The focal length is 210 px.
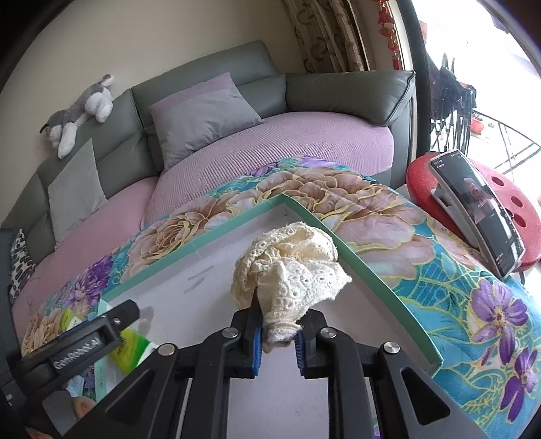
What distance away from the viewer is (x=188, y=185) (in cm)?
47.0

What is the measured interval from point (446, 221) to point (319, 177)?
0.644ft

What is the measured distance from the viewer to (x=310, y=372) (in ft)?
0.214

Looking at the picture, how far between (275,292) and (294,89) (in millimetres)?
1059

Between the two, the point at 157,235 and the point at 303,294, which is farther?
the point at 157,235

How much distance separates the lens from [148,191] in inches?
26.41

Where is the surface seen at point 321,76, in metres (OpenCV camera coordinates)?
(0.216, -0.750, 0.724)

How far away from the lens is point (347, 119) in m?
0.556

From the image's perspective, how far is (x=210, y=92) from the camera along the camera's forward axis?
0.663m

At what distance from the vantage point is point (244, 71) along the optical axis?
0.804 meters

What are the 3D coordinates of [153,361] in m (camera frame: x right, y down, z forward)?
(-0.044, 0.045, 0.057)

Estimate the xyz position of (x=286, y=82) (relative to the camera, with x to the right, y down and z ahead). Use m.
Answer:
(0.067, -0.817, 0.865)

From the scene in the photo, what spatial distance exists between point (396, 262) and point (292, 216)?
0.123 metres

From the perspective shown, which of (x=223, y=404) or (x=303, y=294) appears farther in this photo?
(x=303, y=294)

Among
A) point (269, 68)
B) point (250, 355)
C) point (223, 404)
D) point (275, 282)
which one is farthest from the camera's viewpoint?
point (269, 68)

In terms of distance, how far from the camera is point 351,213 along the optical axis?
0.217 m

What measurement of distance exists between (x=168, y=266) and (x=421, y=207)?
0.334 metres

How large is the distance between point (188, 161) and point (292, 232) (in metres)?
0.620

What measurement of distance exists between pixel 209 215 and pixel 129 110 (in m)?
0.963

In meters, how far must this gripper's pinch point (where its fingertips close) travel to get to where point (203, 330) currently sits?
0.093

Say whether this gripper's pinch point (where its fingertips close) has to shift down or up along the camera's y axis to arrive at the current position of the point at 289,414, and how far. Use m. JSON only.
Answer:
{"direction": "down", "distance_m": 0.086}

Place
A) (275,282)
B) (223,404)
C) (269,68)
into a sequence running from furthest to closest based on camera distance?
1. (269,68)
2. (275,282)
3. (223,404)

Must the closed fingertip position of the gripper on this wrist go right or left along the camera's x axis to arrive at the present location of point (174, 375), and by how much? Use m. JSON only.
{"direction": "left", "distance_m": 0.037}

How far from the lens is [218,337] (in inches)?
2.93

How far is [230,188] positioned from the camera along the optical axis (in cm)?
37.2

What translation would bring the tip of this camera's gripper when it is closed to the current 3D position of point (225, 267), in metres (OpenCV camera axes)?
(-0.054, -0.005, 0.091)

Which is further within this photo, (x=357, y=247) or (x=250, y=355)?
(x=357, y=247)
